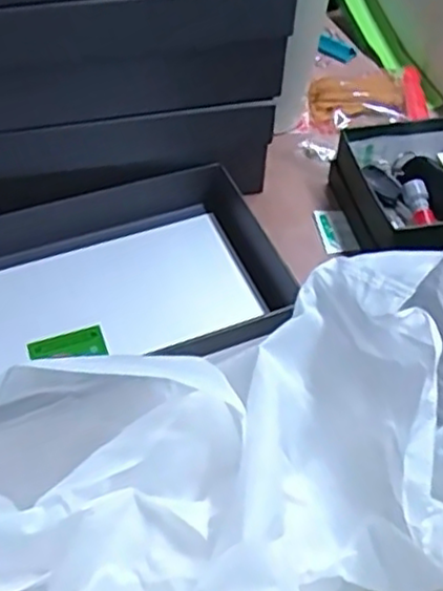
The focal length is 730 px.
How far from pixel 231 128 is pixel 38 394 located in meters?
0.27

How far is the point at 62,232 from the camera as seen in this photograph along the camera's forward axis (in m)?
0.56

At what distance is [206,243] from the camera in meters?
0.61

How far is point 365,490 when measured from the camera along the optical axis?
0.41 metres

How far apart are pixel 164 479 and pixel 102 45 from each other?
273 mm

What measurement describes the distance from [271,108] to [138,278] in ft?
0.60

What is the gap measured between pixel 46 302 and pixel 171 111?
0.614 ft

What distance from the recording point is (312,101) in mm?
681

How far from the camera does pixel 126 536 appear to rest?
0.36 metres

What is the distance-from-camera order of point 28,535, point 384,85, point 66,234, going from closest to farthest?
point 28,535 < point 66,234 < point 384,85

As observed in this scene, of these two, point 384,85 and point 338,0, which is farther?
point 338,0

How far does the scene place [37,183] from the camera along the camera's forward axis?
0.54 metres

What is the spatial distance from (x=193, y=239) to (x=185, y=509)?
28.4 centimetres

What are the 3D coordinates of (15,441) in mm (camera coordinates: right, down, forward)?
(-104, 72, 386)

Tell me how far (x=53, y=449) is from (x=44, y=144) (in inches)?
8.80

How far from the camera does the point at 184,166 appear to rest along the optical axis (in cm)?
56.3

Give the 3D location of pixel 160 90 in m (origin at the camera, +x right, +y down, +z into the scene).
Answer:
(-0.043, -0.146, 0.507)

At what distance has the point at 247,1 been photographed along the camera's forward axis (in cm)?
46.7

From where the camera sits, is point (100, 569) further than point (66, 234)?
No

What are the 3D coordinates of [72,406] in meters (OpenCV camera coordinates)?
(-0.075, 0.055, 0.385)

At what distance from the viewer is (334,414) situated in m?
0.40

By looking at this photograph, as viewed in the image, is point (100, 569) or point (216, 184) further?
point (216, 184)

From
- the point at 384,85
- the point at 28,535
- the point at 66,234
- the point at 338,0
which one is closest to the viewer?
the point at 28,535
